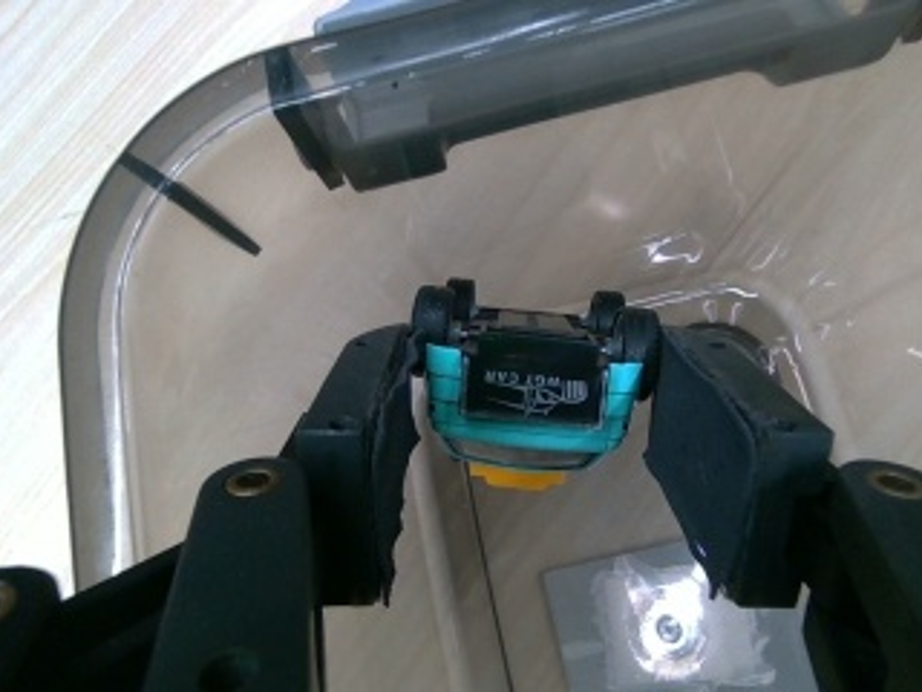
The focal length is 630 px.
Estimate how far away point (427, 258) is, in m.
0.215
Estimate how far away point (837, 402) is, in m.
0.194
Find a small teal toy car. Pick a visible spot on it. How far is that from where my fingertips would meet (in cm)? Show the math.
Where the fingertips would meet: pixel (534, 387), depth ≈ 11.4 cm
Small teal toy car: pixel (537, 376), depth ≈ 10.4 cm
Forward = object depth - fingertip depth = 10.4 - 11.4 = -1.0 cm
Right of the fingertips ≈ 0.0 cm
Down from the fingertips ≈ -0.2 cm
Distance = √(forward² + right² + down²) = √((-1.0)² + 0.0² + (-0.2)²) = 1.0 cm
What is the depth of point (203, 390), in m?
0.216
